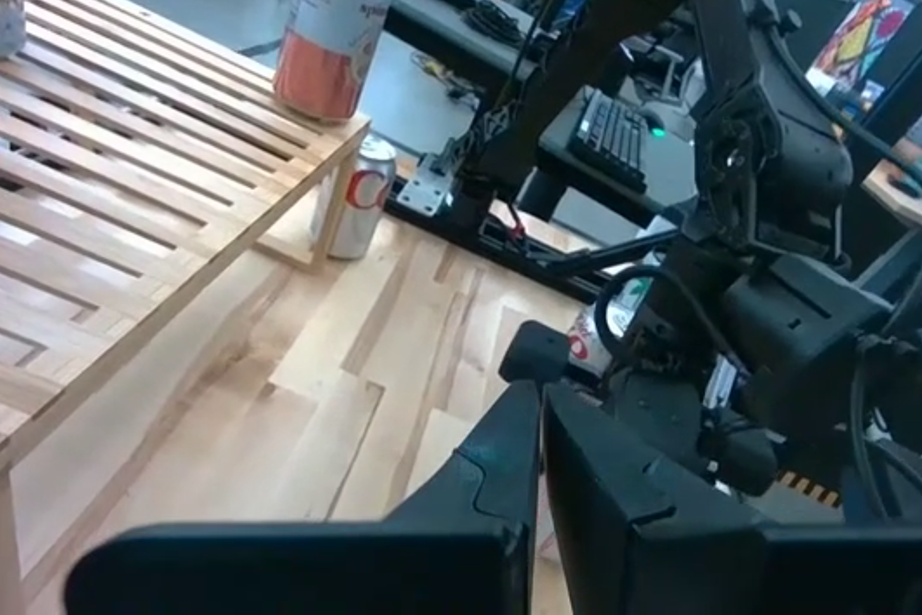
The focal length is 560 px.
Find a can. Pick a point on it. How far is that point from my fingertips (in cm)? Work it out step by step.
Where the fingertips would meet: pixel (541, 405), depth: about 11.0 cm
Can: pixel (335, 21), depth: about 38.6 cm
Ahead = object depth - fingertip depth = 38.6 - 11.0 = 27.6 cm
Right of the fingertips: about -11.6 cm
Down from the fingertips: about -21.6 cm
Distance = sqrt(ahead^2 + right^2 + down^2) = sqrt(27.6^2 + (-11.6)^2 + (-21.6)^2) = 36.9 cm
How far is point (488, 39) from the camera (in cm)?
101.8
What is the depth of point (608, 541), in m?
0.066
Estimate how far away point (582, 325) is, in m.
0.491
